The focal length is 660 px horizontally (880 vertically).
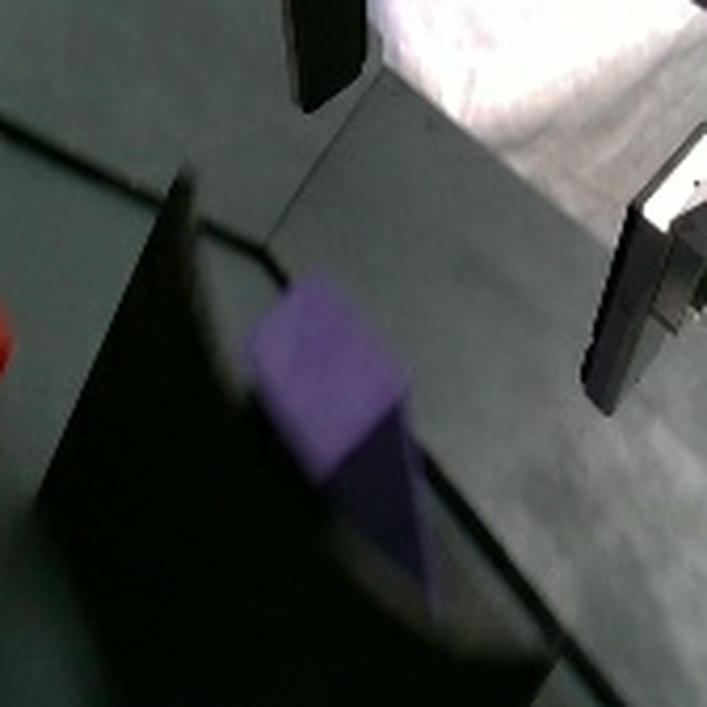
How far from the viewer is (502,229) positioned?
1.547 feet

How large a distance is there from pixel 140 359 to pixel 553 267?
0.347 m

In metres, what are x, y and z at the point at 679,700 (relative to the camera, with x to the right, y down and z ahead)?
(0.149, 0.119, 0.289)

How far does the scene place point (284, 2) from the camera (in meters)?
0.150

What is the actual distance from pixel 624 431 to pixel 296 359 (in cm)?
29.6

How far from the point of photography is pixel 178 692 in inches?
5.49

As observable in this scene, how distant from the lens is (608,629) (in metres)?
0.308

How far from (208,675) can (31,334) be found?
0.444 feet

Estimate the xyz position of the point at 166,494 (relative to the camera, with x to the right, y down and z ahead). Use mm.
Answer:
(-41, 23, 150)

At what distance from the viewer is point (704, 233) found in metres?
0.091

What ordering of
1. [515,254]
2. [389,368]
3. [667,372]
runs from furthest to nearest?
[515,254] → [667,372] → [389,368]

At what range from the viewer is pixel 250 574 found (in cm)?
13.1

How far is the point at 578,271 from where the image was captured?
1.459 feet

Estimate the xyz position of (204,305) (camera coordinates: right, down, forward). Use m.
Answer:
(-0.033, -0.008, 0.153)

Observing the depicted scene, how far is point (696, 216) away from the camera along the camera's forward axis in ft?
0.300

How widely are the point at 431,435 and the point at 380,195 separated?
0.583ft

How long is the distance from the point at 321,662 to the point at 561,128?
530mm

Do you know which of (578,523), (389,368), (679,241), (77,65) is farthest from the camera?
(77,65)

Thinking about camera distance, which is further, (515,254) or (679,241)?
(515,254)

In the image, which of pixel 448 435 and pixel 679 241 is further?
pixel 448 435

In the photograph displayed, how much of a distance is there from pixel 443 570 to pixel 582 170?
42.7cm

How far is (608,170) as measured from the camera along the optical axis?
554mm

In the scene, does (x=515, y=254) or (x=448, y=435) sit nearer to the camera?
(x=448, y=435)
